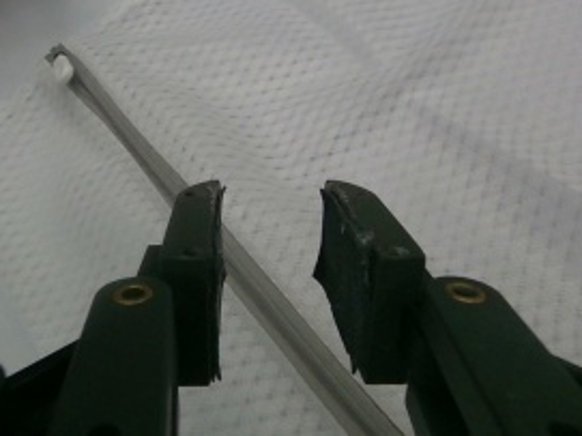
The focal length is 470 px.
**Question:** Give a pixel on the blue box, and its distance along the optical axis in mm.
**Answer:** No blue box in view, so I can't say.

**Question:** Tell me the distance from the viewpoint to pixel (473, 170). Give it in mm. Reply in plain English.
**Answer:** Maybe 189 millimetres.

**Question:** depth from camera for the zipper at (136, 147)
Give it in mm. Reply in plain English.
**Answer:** Somewhere near 205 millimetres.

